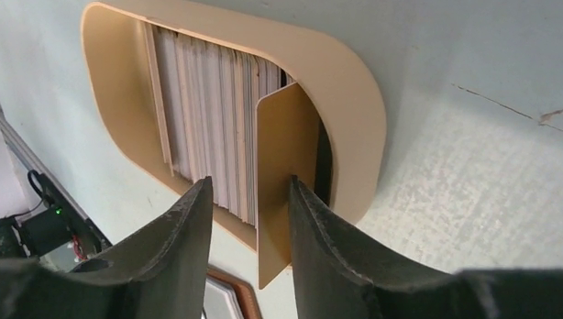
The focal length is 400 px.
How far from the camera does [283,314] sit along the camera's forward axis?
0.288 meters

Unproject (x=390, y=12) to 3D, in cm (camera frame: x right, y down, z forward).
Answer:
(4.0, -5.4, 14.5)

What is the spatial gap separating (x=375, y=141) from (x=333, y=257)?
82 millimetres

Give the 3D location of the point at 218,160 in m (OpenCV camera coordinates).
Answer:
(-0.030, 0.001, 0.189)

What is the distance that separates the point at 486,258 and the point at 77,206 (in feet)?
1.848

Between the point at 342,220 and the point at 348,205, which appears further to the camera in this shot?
the point at 348,205

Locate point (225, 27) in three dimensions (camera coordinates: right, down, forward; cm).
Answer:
(-2.3, -5.3, 15.7)

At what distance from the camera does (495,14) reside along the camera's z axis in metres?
0.124

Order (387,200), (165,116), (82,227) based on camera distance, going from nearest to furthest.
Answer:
(387,200), (165,116), (82,227)

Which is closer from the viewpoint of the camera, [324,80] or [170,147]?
[324,80]

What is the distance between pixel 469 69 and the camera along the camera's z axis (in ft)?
0.446

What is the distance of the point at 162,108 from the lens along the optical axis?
0.214m

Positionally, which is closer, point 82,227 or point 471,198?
point 471,198

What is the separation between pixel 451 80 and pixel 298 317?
0.096 m

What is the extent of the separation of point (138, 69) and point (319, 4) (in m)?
0.145

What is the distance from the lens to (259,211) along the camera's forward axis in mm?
140

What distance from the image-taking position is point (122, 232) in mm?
476

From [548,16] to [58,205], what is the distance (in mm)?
662

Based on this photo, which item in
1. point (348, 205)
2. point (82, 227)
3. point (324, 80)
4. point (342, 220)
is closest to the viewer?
point (342, 220)

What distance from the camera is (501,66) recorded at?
0.129 m

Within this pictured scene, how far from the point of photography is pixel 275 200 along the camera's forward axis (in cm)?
14.4

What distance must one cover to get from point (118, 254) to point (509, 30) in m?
0.126

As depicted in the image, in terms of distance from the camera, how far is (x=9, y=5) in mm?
431
